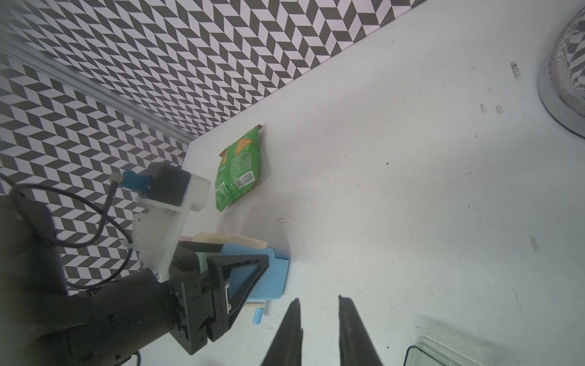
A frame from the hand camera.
[request] I'd like to know which is nearer the camera: the point at 277,303 or the point at 357,46.
[reply] the point at 277,303
[request] Now find how far the point at 380,249 is from the blue pencil sharpener at 269,275. [metres]
[reply] 0.135 m
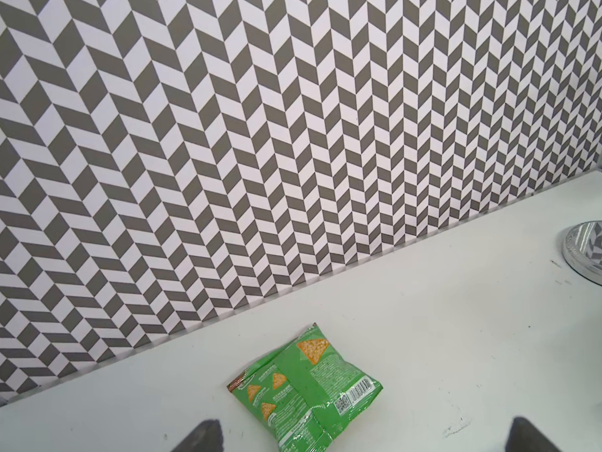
[request] I'd like to know which is nearer the camera: the point at 347,265 or the snack bag at 305,397.
[reply] the snack bag at 305,397
[request] Now find how far the snack bag at 305,397 is from the point at 22,357. [metres]
[reply] 0.401 m
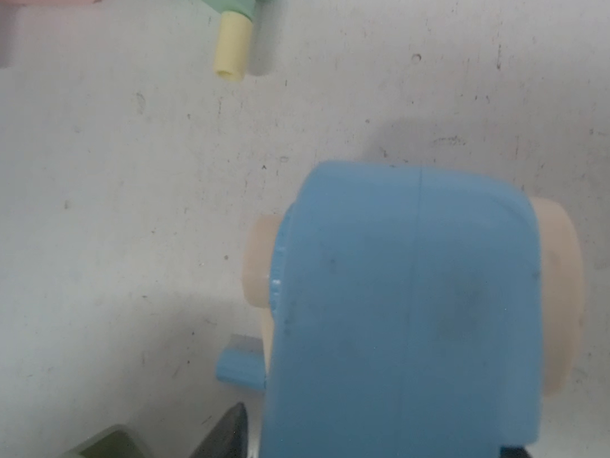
[request] I'd like to know which is nearer the camera: the point at 205,205 or the point at 300,200.
[reply] the point at 300,200
[request] Now find how far the point at 308,114 is from the point at 60,254. [metres]
[reply] 0.119 m
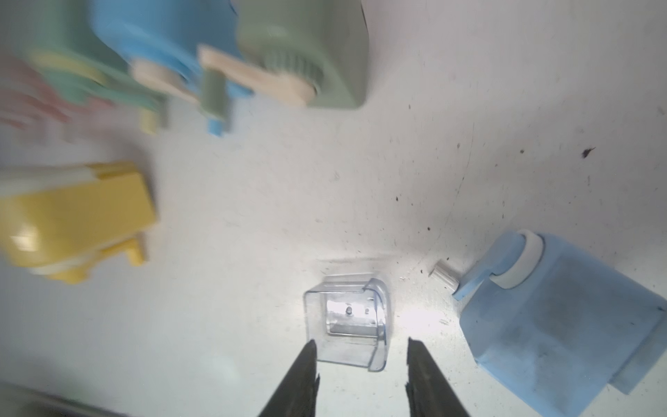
[request] I'd like to know which is nearer the camera: the point at 466,113 or the blue pencil sharpener at 556,324.
[reply] the blue pencil sharpener at 556,324
[request] Now find how far the blue pencil sharpener at 556,324 is from the point at 191,225. [metres]
[reply] 0.276 m
